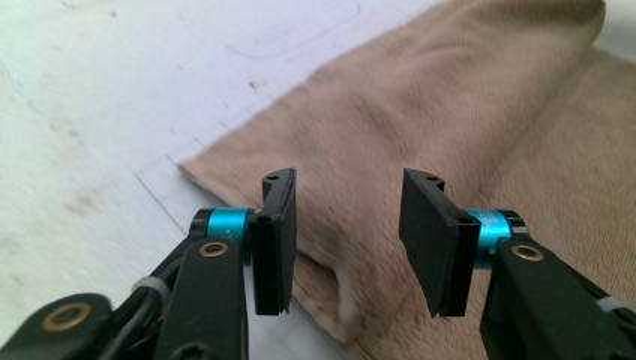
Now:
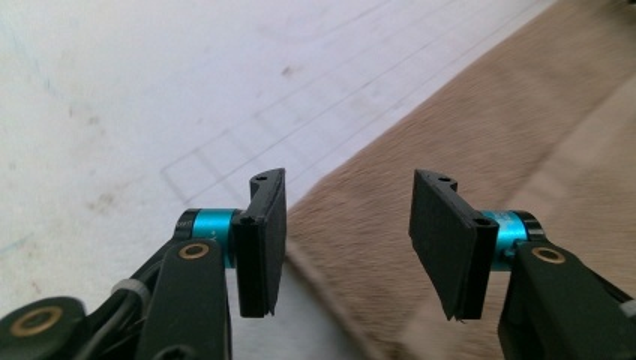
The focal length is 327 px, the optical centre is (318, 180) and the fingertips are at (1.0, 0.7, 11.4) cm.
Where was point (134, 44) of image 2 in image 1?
[112, 65]
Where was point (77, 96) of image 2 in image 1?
[58, 113]
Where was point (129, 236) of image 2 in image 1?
[106, 233]
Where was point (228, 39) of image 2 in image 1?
[199, 58]
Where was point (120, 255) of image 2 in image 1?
[98, 250]
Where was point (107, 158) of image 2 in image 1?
[85, 165]
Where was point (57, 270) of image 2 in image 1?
[38, 265]
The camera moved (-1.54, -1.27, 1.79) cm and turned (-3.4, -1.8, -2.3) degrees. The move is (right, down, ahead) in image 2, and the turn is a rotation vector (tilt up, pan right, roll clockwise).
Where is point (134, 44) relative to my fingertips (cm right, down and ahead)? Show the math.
Same point in image 1: (112, 65)
Lens distortion: small
Without the rotation = (112, 65) rotated by (3.4, 1.8, 2.3) degrees = (127, 37)
Disparity in x = 127 - 134 = -7 px, too small to triangulate
Depth ≈ 21.4 cm
Right of the camera ≈ -12.2 cm
Down from the camera ≈ -9.0 cm
Offset = (right, down, depth) - fingertips = (-12.2, -9.0, 21.4) - (1.0, 0.7, 11.4) = (-13.2, -9.7, 10.0) cm
If I closed now, would that point be between the fingertips? no
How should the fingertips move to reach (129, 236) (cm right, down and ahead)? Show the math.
Same point in image 1: (106, 233)
Lens distortion: small
Without the rotation = (106, 233) rotated by (3.4, 1.8, 2.3) degrees = (120, 204)
Disparity in y = 204 - 236 = -32 px
Pixels from centre = 204 - 180 = 24 px
Depth = (focal length * move down - pixels from centre * move ahead) / disparity = (327 * (-1.27) - 24 * 1.79) / (-32) = (-415.29 - 42.96) / (-32) = -458.25 / (-32) = 14.3 cm
Right of the camera = (x - centre x) * depth / focal length = (129 - 318) * 14.3 / 327 = -8.3 cm
Down from the camera = (y - centre y) * depth / focal length = (236 - 180) * 14.3 / 327 = 2.4 cm
Offset = (right, down, depth) - fingertips = (-8.3, 2.4, 14.3) - (1.0, 0.7, 11.4) = (-9.3, 1.7, 2.9) cm
If I closed now, would that point be between the fingertips? no
